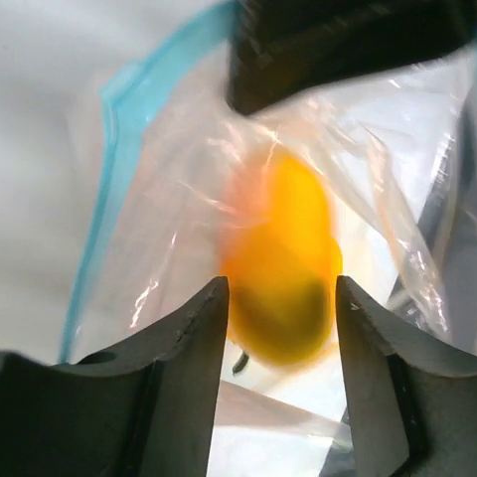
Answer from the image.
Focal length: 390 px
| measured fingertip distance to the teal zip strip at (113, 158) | 15.4 centimeters. |
